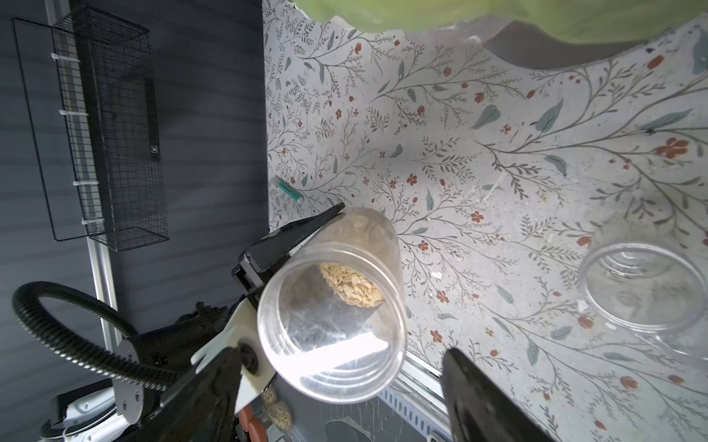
From the camera's viewpoint, is the point at (x=103, y=411) closer in than the point at (x=610, y=131)? Return a boolean.
false
I'd like the distance from the camera to the point at (x=187, y=286).
660 mm
Looking at this photo, what's the depth of the point at (x=537, y=14)?
85 mm
